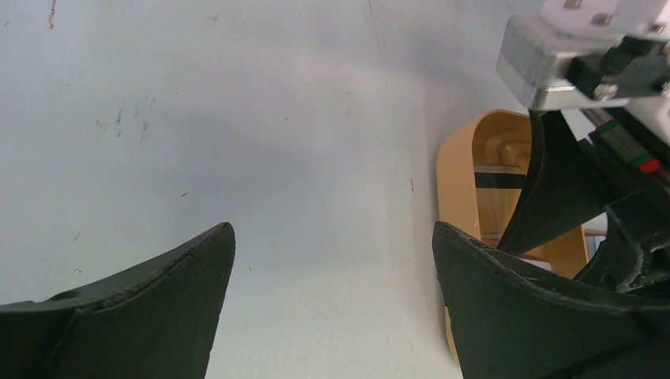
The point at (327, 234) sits 217 mm from the camera.
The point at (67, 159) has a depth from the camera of 174 mm.
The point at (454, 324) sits 123 mm from the camera.
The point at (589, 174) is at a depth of 190 mm.
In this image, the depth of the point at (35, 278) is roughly 159 mm.
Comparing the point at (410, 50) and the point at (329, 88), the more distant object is the point at (410, 50).
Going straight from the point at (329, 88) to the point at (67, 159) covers 161 mm.
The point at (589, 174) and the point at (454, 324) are 133 mm apart.
